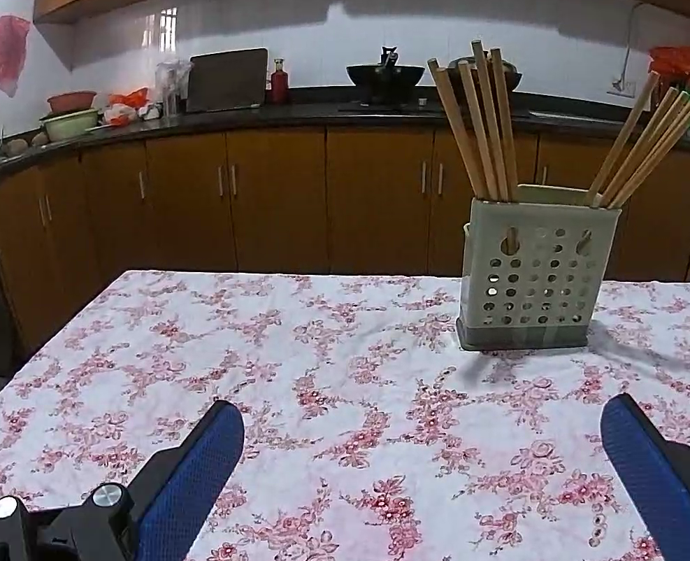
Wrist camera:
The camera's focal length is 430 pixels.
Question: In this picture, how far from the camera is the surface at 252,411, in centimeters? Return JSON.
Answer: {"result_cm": 32.6}

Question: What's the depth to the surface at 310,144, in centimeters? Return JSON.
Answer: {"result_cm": 150.3}

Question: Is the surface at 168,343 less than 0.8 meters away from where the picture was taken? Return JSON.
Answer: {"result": true}

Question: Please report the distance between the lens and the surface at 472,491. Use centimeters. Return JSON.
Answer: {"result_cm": 24.3}

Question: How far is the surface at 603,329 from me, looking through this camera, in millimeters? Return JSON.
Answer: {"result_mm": 402}

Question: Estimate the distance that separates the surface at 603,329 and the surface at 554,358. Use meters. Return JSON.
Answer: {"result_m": 0.092}

